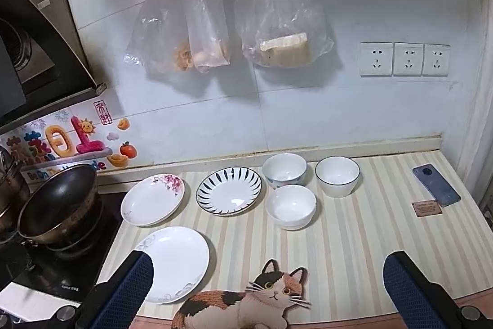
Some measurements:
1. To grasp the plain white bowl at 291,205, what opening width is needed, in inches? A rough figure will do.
Something like 4 in.
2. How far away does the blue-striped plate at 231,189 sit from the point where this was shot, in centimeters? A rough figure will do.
Close to 78 cm.
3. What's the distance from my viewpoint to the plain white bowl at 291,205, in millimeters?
About 681 mm.
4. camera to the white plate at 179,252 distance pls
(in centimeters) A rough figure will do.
I'd estimate 62 cm.
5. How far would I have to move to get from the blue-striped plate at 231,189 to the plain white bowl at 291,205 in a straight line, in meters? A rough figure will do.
approx 0.19 m
